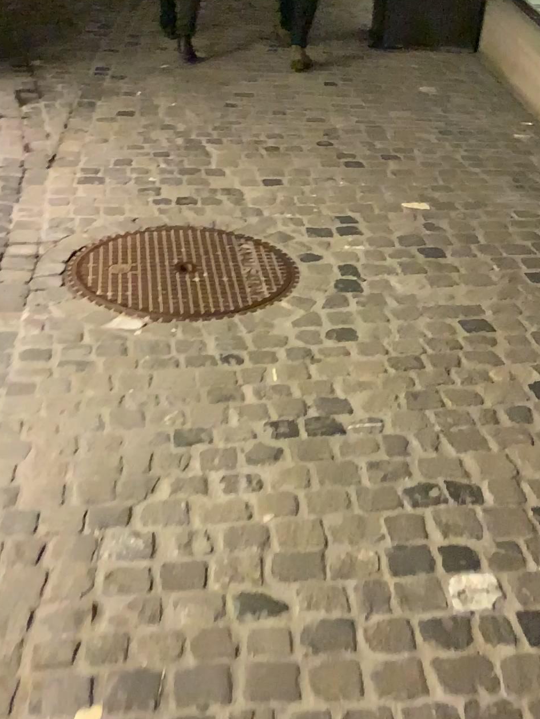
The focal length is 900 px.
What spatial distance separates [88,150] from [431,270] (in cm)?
173

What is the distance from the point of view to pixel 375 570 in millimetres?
1721

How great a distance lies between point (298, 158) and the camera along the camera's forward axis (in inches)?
155

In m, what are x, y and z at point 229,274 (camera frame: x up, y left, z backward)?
(0.27, 0.13, -2.91)

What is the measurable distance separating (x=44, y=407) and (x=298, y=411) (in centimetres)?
61

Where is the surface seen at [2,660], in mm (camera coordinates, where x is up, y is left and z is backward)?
(-509, 451, -1549)

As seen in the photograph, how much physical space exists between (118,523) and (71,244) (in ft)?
4.83

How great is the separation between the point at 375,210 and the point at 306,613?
6.94ft

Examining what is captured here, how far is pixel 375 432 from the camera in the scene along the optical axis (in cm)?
212

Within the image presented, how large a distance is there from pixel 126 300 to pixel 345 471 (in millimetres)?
1040

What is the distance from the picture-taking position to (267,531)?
1.82 meters

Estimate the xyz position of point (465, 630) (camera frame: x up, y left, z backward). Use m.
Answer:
(-0.48, -0.35, -1.59)

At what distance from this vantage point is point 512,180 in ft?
12.4

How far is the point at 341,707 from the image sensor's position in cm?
145

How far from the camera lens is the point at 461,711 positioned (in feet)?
4.73

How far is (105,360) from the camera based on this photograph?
242 cm

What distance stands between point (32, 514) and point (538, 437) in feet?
3.78

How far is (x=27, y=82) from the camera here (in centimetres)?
482
